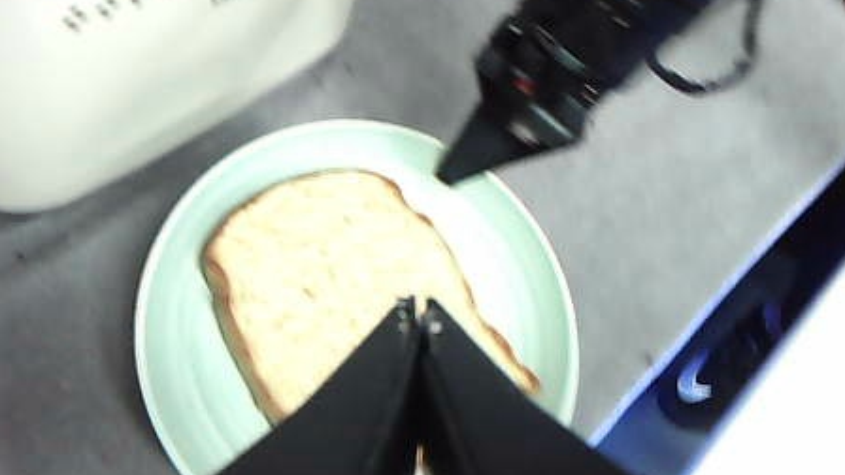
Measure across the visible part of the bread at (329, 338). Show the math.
Actual size ~ 11.8 cm
Edge pixels: (253, 390), (452, 256)
Apparent size = sqrt((452 - 253)**2 + (390 - 256)**2) = 240 px
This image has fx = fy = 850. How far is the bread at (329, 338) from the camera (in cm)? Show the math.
Distance from the camera = focal length * actual size / apparent size = 850 * 11.8 / 240 = 41.8 cm
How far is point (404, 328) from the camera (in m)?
0.118
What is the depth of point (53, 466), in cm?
36.6
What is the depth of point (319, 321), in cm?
38.6
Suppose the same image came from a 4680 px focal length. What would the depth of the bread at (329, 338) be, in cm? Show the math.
Distance from the camera = focal length * actual size / apparent size = 4680 * 11.8 / 240 = 230.1 cm
